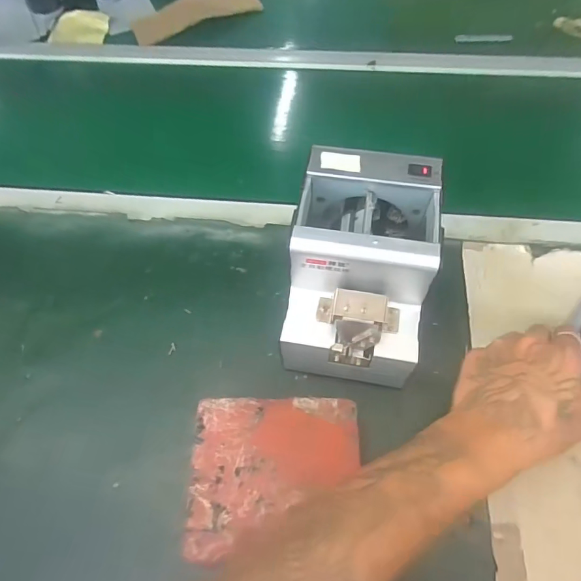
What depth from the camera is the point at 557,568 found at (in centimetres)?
35.6

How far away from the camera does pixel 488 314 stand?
47.3 centimetres

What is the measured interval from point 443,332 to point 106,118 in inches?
56.74

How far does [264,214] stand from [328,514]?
35.6 cm

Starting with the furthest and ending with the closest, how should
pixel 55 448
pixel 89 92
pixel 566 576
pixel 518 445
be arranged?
pixel 89 92, pixel 55 448, pixel 566 576, pixel 518 445

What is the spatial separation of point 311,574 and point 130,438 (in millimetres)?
319

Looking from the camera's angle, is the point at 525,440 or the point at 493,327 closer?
the point at 525,440

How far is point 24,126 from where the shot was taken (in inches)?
49.84

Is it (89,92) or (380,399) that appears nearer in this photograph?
(380,399)

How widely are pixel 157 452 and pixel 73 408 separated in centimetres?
11.5

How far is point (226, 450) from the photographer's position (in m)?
0.372

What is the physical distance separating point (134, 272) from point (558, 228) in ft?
1.690

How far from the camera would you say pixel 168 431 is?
0.521 meters

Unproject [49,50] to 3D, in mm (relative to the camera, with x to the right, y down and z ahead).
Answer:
(-445, -444, 793)

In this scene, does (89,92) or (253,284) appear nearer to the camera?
(253,284)

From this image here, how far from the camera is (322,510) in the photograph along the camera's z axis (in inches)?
10.75

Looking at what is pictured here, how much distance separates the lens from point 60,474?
1.455 feet

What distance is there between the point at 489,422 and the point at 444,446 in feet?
0.125

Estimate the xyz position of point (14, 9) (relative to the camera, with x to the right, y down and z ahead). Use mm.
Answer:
(-560, -569, 869)

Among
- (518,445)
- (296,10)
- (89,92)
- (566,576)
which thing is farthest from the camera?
(89,92)

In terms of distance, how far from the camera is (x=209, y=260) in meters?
0.523

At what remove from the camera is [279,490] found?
1.156 ft

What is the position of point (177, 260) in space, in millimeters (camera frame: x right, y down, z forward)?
(-137, -36, 519)
